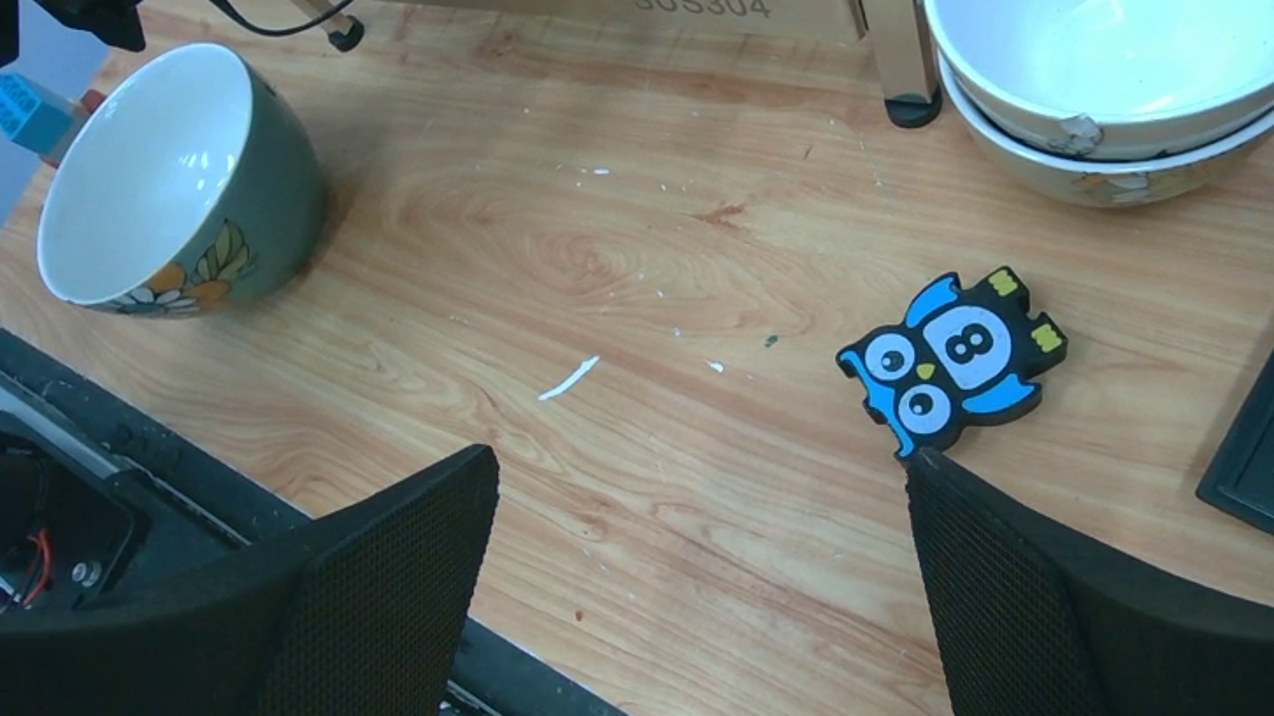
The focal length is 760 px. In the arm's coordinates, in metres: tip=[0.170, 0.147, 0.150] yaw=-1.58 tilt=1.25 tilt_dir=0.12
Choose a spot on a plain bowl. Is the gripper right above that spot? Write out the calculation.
Plain bowl: at (1122, 50)
Going straight down, the gripper lands at: (857, 545)
Error right in the image ≈ 0.108 m
Error up in the image ≈ 0.154 m
Image right, in the arm's axes = (cos(yaw), sin(yaw)) = (cos(-1.58), sin(-1.58)) = (-0.009, -1.000)
Image up, in the arm's axes = (-sin(yaw), cos(yaw)) = (1.000, -0.009)
Move = error right * image right + error up * image up = 0.108 * (-0.009, -1.000) + 0.154 * (1.000, -0.009) = (0.153, -0.109) m
Target = tip + move = (0.170, 0.147) + (0.153, -0.109) = (0.323, 0.038) m
Distance to move = sqrt(0.153^2 + (-0.109)^2) = 0.188 m
Lined up (within 0.02 m)? 0.188 >= 0.02, so no
